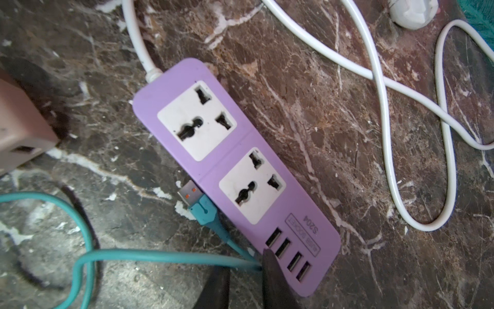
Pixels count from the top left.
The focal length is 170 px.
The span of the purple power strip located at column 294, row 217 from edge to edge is 5 cm.
